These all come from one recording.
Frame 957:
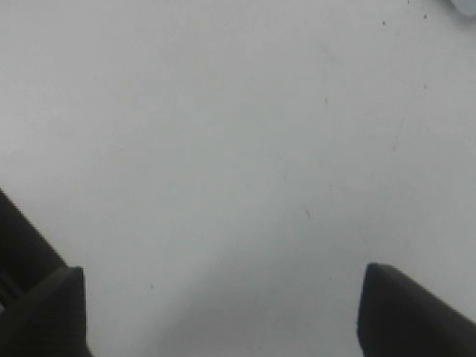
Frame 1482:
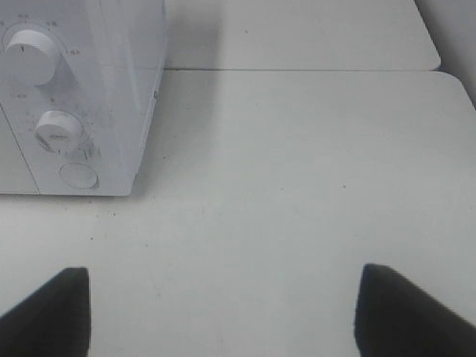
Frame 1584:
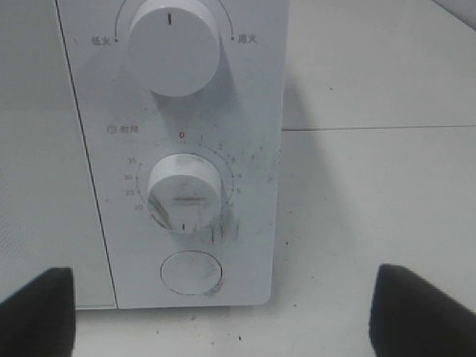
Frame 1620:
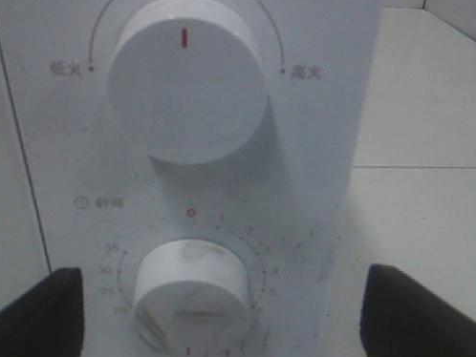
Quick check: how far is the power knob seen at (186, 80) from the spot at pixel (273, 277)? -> 82 mm
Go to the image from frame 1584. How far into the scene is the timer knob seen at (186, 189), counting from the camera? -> 226 mm
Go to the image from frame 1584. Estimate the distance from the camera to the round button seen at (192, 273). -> 278 mm
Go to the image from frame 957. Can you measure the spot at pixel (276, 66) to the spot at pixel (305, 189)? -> 88 mm
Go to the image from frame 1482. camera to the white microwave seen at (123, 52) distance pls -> 434 mm
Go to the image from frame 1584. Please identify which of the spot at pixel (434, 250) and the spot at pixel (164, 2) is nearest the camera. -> the spot at pixel (164, 2)
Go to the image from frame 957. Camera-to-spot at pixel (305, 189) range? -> 330 mm
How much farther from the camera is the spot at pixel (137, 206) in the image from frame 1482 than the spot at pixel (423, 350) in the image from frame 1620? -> 402 mm
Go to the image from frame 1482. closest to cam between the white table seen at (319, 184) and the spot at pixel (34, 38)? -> the spot at pixel (34, 38)
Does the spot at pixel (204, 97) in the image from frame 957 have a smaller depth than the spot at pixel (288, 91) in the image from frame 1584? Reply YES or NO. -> YES
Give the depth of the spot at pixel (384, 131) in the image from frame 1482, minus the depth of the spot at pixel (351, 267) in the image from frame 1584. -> 226 mm
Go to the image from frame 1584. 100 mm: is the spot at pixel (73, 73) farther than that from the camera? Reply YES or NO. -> YES
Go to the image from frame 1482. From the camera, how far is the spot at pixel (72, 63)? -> 368 mm
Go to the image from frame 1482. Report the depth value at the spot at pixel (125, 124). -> 450 mm
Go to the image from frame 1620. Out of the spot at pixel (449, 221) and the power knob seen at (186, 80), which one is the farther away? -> the spot at pixel (449, 221)
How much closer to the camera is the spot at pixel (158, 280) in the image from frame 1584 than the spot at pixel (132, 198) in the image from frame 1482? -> 221 mm
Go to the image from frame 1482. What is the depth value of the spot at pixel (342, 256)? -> 455 mm
